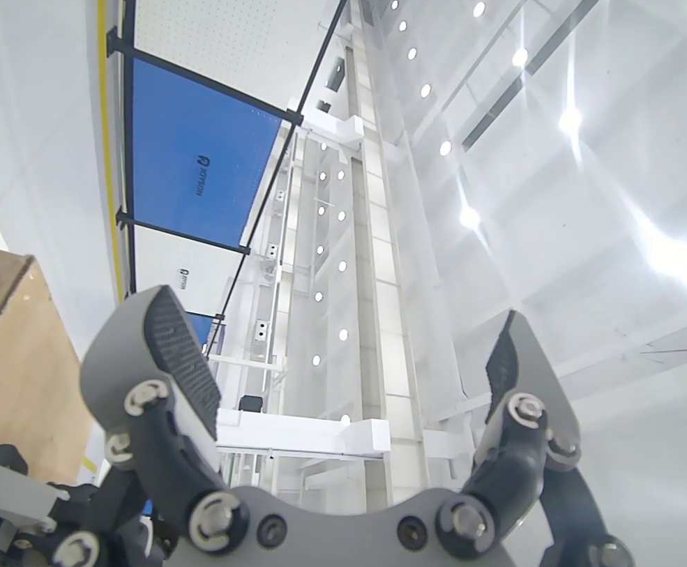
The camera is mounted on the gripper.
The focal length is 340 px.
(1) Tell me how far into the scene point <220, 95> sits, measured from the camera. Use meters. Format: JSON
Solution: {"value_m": 2.106}
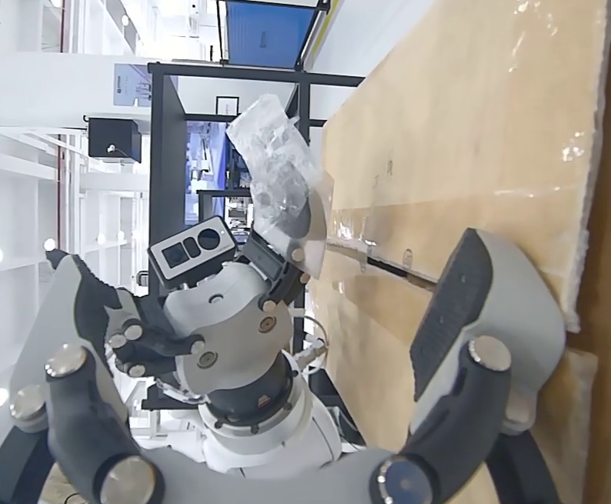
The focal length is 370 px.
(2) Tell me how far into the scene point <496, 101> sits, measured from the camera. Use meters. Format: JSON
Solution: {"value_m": 0.106}
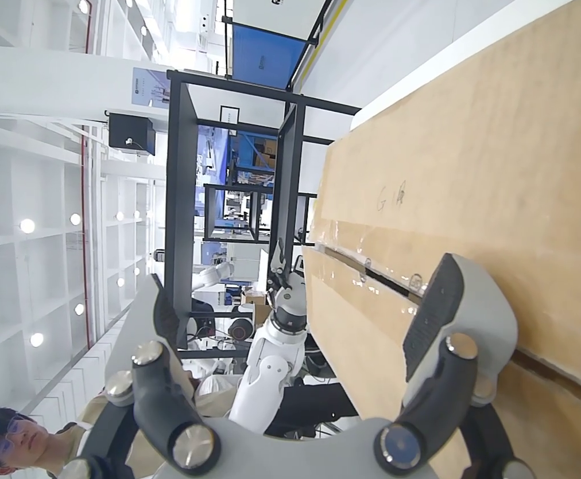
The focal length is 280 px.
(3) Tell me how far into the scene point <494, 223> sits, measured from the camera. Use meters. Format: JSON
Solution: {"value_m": 0.099}
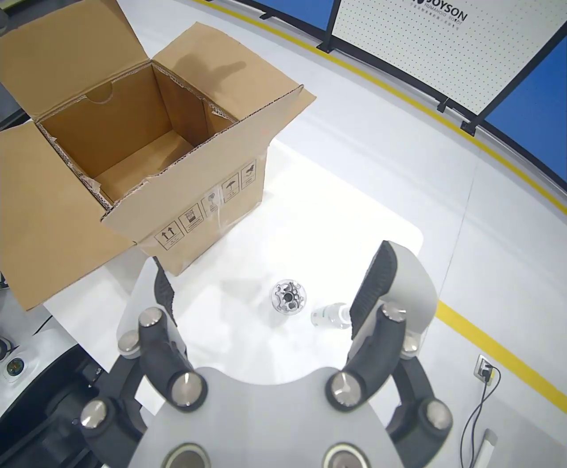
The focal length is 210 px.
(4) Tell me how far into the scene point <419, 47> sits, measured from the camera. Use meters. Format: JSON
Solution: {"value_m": 1.591}
